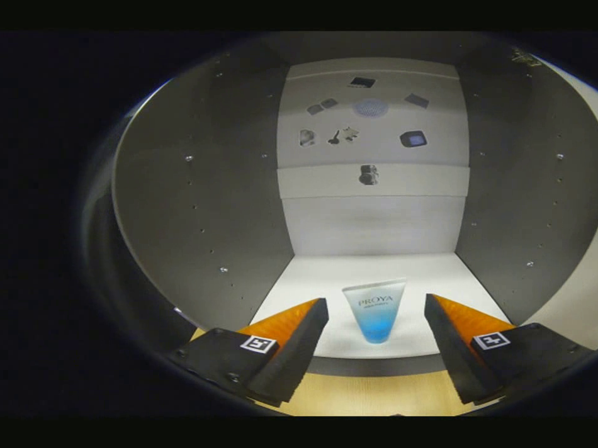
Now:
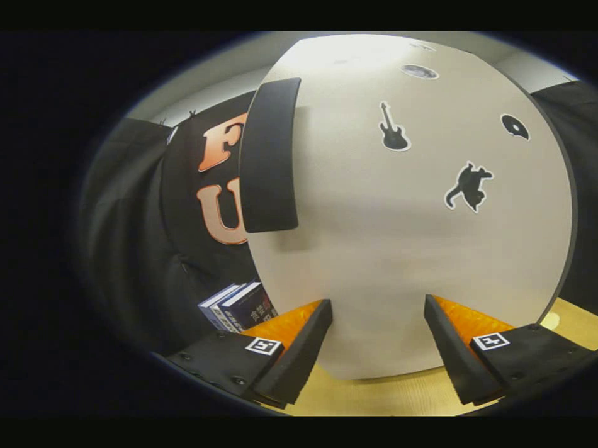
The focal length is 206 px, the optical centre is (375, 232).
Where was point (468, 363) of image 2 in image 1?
on the gripper
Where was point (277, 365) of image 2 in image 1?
on the gripper
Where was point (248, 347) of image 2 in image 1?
on the gripper
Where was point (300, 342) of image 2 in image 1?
on the gripper
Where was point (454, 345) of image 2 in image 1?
on the gripper
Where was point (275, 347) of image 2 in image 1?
on the gripper
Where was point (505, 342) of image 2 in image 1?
on the gripper
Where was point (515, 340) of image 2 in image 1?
on the gripper
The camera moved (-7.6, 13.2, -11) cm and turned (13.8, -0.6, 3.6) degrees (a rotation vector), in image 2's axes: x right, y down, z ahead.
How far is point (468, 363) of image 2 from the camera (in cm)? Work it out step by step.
In image 1: it moves with the camera, so can't triangulate
Depth ≈ 6.3 cm
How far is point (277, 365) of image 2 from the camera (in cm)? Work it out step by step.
In image 1: it moves with the camera, so can't triangulate
Depth ≈ 6.1 cm
